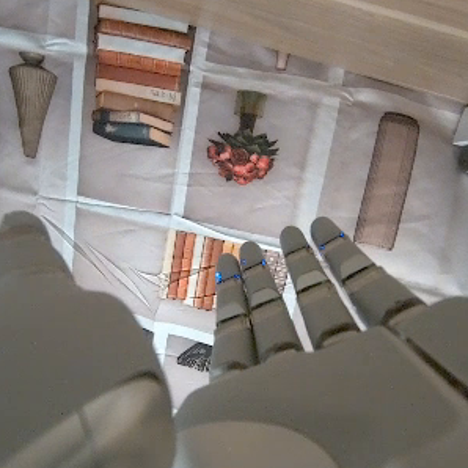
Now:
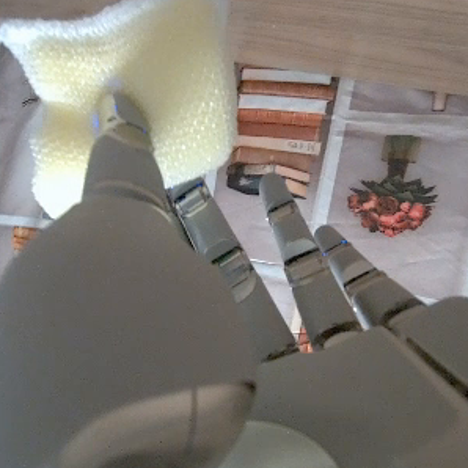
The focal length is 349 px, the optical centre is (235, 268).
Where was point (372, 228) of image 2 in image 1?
[228, 177]
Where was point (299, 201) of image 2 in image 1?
[164, 151]
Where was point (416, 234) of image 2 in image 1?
[262, 183]
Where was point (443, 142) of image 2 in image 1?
[283, 99]
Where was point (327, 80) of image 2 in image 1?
[184, 28]
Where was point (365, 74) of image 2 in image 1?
[218, 27]
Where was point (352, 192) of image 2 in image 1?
[210, 143]
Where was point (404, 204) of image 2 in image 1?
[253, 156]
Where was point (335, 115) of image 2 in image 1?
[193, 65]
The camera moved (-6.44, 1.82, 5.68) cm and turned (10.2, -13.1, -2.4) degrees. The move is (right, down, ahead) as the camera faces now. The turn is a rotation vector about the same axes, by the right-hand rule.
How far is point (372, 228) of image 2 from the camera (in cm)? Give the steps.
Same point in image 1: (228, 177)
Lens distortion: small, but non-square pixels can throw off triangulation
Depth ≈ 43.6 cm
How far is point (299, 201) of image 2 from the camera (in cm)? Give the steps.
Same point in image 1: (164, 151)
Lens distortion: small, but non-square pixels can throw off triangulation
Depth ≈ 47.0 cm
